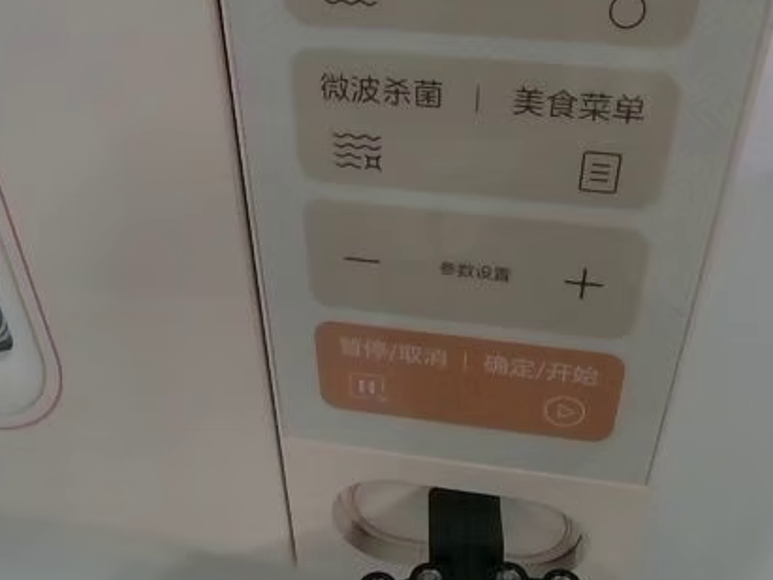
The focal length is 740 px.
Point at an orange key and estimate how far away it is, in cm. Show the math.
Location: (465, 383)
Edges: (319, 365), (620, 400)
Span in the image = √((620 - 319)² + (400 - 365)²) = 303 px
Actual span ≈ 5.8 cm
Depth = focal length × actual span / span in the image = 740 × 5.8 / 303 = 14.2 cm
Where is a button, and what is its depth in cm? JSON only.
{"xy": [535, 526], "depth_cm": 16.3}
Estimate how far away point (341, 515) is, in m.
0.17
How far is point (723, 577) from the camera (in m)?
0.20
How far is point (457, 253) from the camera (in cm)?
12.6
